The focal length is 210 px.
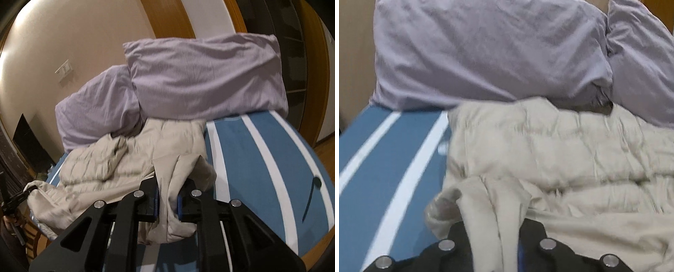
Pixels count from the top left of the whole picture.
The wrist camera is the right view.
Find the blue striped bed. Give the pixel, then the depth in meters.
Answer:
[363,178], 0.283 meters

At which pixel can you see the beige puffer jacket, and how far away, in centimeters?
(582,150), 29.8 centimeters

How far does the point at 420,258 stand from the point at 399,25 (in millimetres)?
544

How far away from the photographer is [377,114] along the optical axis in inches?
17.57

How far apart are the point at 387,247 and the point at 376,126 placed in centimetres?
30.2

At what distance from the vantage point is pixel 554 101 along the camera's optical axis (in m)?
0.513

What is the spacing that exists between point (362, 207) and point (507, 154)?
229 millimetres

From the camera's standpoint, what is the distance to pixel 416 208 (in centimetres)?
25.2

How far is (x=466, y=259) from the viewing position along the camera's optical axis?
0.071 meters

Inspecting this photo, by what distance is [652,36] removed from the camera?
423mm

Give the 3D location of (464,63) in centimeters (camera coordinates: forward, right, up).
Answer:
(44.5, -9.4, 16.5)

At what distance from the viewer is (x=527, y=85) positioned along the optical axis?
0.478 meters

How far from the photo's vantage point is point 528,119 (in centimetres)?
35.3

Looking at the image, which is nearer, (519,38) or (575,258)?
(575,258)

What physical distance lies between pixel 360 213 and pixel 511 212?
0.259 metres

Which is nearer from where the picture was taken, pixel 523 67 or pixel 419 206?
pixel 419 206

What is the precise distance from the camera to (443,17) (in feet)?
1.341

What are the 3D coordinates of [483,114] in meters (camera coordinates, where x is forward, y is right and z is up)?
(0.337, -0.036, 0.036)

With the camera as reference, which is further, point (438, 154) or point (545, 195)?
point (438, 154)
